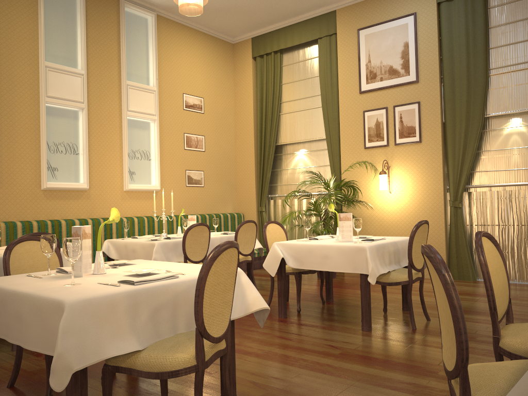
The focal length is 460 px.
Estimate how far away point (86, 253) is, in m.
2.520
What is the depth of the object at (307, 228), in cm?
472.4
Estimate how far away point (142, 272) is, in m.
2.491
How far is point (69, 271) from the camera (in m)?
2.748
